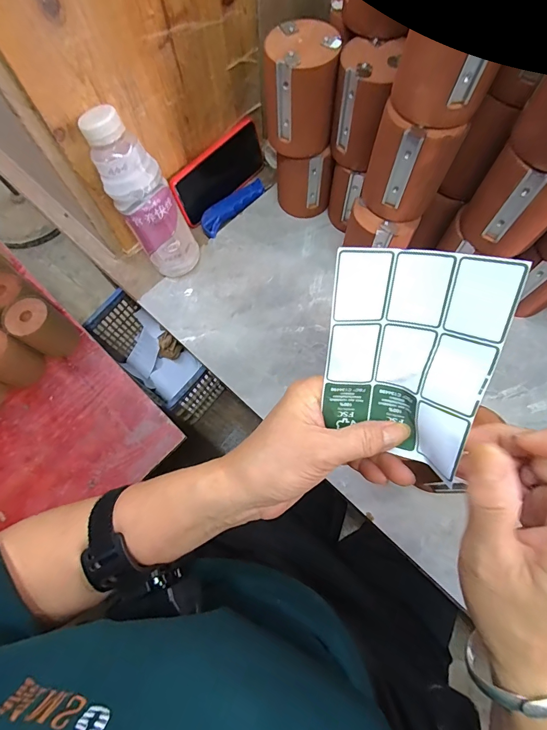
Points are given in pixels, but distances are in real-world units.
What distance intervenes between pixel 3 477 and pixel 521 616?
0.801m

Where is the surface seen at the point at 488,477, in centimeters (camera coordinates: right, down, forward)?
(10.7, 5.6, 18.1)

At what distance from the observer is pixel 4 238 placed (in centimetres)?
132.8

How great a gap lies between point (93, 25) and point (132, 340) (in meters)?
0.914

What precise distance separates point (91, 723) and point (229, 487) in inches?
4.80

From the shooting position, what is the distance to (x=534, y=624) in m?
0.175

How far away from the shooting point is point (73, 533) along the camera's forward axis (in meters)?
0.266

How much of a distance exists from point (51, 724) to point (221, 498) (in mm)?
123

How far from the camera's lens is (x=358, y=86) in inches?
13.86

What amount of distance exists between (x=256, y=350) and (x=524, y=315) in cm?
34.5

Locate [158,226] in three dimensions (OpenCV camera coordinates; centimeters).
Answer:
(-13.7, -16.5, 43.4)

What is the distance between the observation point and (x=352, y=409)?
0.846 ft

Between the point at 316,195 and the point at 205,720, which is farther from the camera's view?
the point at 316,195

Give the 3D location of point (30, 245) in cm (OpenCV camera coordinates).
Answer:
(-91.5, -44.8, 136.5)

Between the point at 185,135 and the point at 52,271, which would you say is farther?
the point at 52,271

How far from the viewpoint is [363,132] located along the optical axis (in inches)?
15.33

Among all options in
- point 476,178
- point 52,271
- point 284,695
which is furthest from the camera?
point 52,271

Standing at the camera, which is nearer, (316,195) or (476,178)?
(476,178)

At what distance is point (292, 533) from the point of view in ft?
1.792

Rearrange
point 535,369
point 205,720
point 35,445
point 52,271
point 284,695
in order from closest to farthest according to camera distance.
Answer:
point 205,720 → point 284,695 → point 535,369 → point 35,445 → point 52,271

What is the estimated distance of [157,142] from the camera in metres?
0.443

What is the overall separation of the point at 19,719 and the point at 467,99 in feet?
1.569

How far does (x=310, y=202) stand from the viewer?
1.695ft
